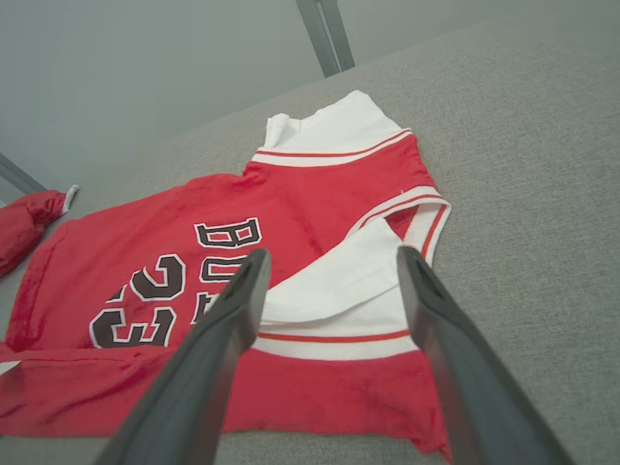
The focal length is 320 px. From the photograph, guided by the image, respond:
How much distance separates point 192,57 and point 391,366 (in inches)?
31.19

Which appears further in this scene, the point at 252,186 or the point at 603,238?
the point at 252,186

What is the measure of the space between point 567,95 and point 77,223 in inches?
21.09

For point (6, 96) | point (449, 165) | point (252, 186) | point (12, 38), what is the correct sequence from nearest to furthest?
point (449, 165) < point (252, 186) < point (12, 38) < point (6, 96)

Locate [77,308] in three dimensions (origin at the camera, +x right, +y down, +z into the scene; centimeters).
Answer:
(-22.1, 7.2, 30.4)

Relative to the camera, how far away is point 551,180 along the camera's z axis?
0.683 feet

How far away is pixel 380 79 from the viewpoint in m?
0.377

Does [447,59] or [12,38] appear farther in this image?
[12,38]

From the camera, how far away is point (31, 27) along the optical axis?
2.234 ft

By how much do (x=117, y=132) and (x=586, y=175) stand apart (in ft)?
3.318

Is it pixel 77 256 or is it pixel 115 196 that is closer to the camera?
pixel 77 256

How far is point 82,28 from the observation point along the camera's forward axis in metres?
0.684

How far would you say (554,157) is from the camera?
21.7 cm

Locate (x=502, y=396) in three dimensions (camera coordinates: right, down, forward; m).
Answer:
(0.036, 0.031, 0.057)

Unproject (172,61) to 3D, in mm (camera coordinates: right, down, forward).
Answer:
(-316, -396, 732)

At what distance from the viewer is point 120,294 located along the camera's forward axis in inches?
11.52

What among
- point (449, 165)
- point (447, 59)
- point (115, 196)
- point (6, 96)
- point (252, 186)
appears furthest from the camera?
point (6, 96)

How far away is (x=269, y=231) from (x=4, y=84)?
965mm

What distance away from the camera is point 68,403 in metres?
0.246

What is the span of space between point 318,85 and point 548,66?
26.5 centimetres

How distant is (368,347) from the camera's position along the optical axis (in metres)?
0.185

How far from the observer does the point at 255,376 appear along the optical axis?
0.205 m

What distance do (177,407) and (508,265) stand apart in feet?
0.644
